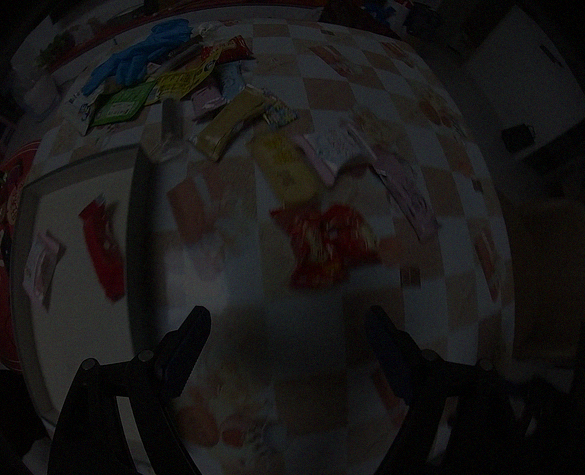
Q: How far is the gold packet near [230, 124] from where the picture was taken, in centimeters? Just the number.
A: 18.2
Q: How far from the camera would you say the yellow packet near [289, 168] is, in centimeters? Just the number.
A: 18.6
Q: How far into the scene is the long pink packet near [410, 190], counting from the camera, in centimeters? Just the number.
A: 19.9
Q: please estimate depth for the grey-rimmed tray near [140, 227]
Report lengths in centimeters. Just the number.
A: 16.2
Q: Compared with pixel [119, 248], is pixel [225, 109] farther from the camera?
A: yep
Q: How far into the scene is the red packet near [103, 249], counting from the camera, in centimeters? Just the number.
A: 14.1
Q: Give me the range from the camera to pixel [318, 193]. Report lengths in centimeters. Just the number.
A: 19.6
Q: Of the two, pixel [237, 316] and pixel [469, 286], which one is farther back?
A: pixel [469, 286]
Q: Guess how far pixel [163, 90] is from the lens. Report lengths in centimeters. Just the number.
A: 19.0
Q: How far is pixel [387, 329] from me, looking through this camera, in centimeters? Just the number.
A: 8.5
